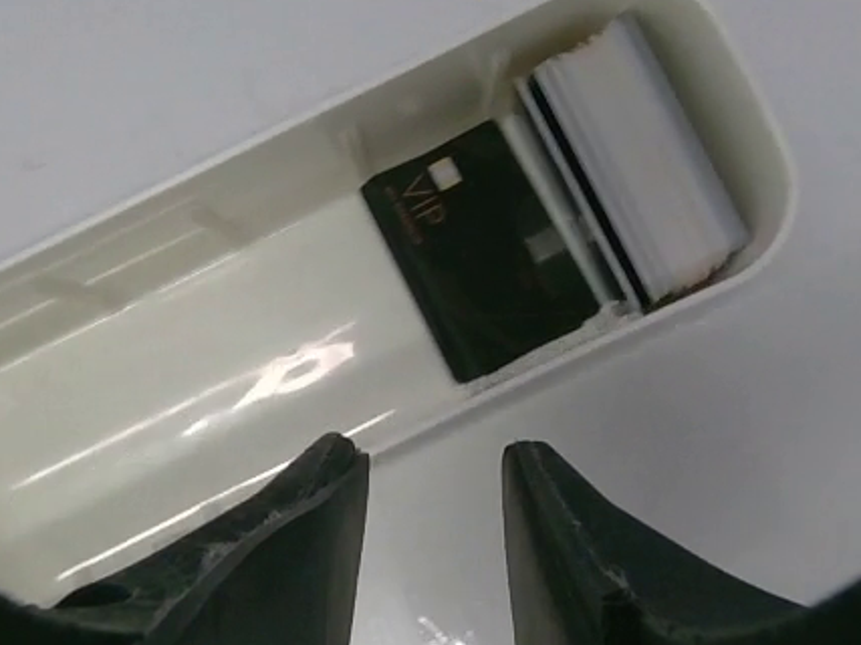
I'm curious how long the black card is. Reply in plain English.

8.5 cm, roughly.

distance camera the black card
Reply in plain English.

30.3 cm.

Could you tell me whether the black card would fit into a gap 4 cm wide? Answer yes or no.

no

